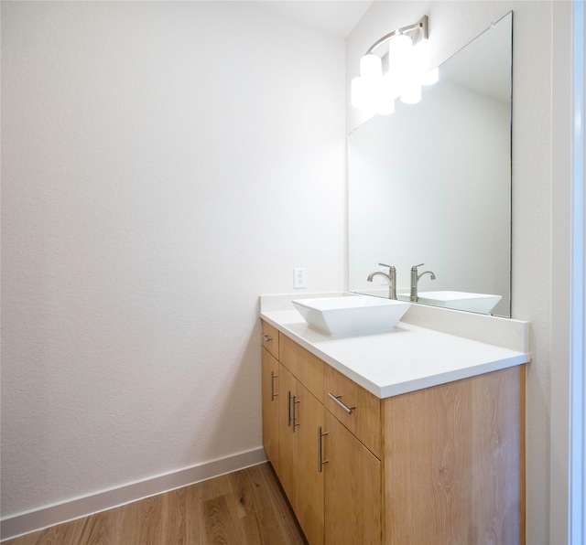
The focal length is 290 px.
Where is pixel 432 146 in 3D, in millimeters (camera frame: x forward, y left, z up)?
(1282, -622, 561)

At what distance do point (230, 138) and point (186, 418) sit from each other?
4.98 feet

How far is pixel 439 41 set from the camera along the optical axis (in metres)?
1.19

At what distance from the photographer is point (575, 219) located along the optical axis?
778 millimetres

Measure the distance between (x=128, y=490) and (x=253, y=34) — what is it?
2.47m

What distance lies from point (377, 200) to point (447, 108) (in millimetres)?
533

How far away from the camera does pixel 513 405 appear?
868 millimetres

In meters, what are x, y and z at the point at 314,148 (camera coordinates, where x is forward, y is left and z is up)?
(1.78, -0.13, 0.77)

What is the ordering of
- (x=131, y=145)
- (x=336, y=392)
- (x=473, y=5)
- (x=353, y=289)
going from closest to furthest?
(x=336, y=392) < (x=473, y=5) < (x=131, y=145) < (x=353, y=289)

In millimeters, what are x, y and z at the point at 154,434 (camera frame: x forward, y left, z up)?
(1450, 699, -819)

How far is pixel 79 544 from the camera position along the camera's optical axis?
1.19 metres

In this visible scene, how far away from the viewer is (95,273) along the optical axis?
1340 millimetres

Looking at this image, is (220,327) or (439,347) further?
(220,327)

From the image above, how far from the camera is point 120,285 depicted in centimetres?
138

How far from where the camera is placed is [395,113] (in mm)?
1472

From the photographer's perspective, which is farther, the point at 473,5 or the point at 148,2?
the point at 148,2

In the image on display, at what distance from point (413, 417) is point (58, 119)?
178 centimetres

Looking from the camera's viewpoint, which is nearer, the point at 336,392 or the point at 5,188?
the point at 336,392

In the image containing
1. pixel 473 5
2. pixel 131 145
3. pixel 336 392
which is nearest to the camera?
pixel 336 392

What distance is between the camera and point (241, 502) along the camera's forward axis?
4.53 ft

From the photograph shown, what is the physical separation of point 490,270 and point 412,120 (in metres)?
0.81

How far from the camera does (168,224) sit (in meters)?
1.46

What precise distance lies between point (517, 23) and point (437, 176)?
517mm
